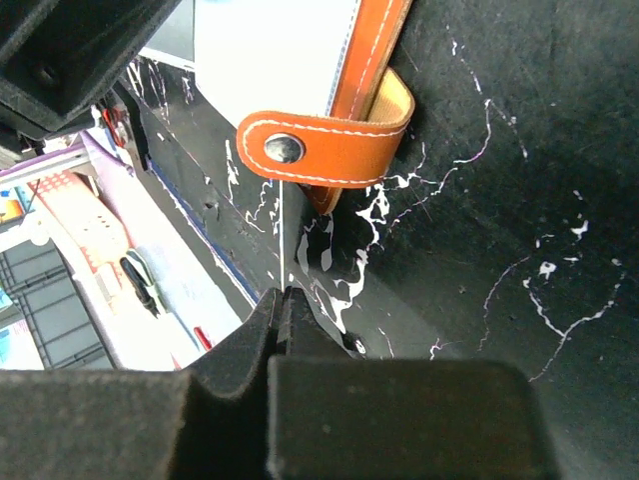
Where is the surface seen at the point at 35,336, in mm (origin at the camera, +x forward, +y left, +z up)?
(2244, 1521, -515)

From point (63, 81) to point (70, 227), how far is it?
693mm

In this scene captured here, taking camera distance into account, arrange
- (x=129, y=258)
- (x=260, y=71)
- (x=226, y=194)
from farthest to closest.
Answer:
(x=129, y=258), (x=226, y=194), (x=260, y=71)

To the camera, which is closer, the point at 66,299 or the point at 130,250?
the point at 130,250

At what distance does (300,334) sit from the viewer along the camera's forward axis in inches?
3.81

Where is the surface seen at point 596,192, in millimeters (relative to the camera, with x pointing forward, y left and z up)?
(83, -53, 9)

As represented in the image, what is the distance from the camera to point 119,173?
20.90 inches

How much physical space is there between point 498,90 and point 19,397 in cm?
9.4

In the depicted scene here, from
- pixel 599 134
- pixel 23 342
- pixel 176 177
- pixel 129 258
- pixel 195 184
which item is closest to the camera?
pixel 599 134

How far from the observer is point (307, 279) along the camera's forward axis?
20.7cm

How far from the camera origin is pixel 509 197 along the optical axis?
0.10 metres

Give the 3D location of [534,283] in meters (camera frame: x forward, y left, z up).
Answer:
(0.103, -0.051, -0.010)

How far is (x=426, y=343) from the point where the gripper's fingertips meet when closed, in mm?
52

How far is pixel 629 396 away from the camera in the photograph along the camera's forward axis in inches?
3.77

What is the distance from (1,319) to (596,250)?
301.4 cm

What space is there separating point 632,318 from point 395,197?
2.56 inches

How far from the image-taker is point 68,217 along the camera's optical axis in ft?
2.39

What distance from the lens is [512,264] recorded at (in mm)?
106

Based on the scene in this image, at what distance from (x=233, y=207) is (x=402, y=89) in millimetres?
162

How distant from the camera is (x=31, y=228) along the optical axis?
128.6 centimetres

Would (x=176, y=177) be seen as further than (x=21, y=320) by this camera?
No

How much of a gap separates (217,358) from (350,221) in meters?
0.08

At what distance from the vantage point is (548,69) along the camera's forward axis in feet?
0.27

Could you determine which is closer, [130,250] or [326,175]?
[326,175]

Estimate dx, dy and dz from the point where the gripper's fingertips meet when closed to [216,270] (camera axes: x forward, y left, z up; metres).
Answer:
(0.185, 0.068, -0.004)

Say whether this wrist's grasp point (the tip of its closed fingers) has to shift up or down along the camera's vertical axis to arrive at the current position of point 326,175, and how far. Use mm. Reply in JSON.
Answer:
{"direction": "up", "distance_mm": 35}

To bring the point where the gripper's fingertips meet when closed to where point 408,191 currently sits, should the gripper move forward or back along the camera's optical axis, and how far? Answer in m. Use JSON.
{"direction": "back", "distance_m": 0.024}
